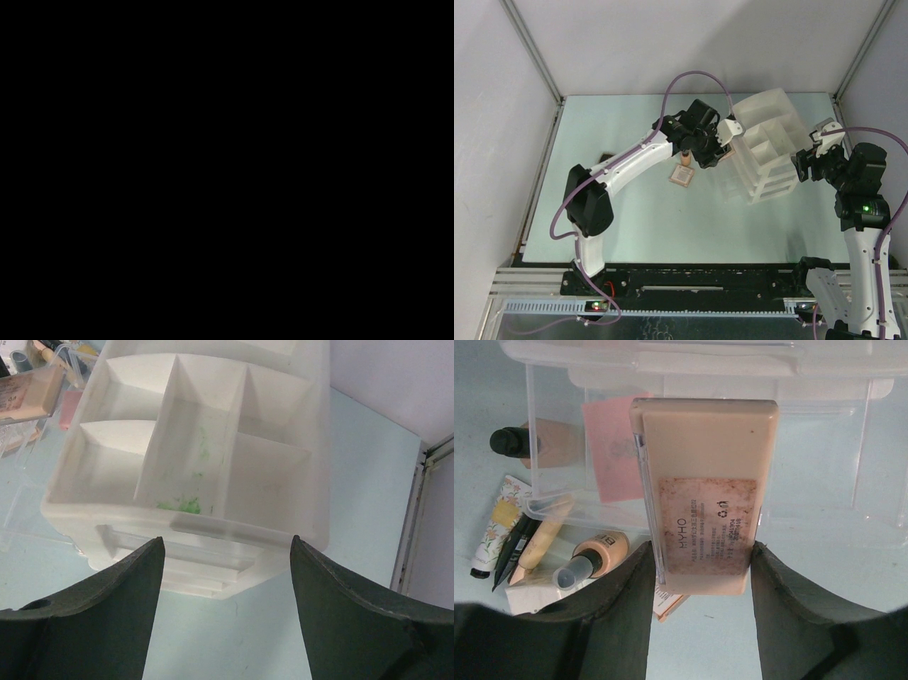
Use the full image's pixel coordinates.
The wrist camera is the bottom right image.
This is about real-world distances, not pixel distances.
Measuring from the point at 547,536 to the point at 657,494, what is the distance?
0.25 m

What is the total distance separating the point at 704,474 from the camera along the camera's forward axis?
106 mm

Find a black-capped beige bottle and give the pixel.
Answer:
(539, 443)

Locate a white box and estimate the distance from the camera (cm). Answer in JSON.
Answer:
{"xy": [532, 595], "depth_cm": 30.5}

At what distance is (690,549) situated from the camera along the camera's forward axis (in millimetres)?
135

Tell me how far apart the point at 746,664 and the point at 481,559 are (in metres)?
0.30

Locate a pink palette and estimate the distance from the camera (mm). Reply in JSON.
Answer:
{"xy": [610, 450], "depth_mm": 223}

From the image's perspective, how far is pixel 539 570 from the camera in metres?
0.35

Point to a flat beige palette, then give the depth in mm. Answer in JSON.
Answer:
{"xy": [706, 481], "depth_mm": 108}

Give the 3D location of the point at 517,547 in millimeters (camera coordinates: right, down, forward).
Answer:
(-171, 39, 334)

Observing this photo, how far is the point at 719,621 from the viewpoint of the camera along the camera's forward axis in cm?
32.5

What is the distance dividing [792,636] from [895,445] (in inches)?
10.82

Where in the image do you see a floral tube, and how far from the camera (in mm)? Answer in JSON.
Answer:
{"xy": [497, 524], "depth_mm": 332}

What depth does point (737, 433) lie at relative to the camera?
0.307ft

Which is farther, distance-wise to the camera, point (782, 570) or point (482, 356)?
point (482, 356)

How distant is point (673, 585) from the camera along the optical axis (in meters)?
0.16

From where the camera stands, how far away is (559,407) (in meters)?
0.29

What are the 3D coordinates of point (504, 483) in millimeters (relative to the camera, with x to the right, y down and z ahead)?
(-186, -28, 338)

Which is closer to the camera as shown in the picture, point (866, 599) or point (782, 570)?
point (782, 570)

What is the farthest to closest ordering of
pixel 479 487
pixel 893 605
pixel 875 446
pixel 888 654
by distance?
pixel 479 487 → pixel 893 605 → pixel 875 446 → pixel 888 654

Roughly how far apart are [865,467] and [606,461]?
0.23m

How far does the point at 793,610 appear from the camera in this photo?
6.9 centimetres
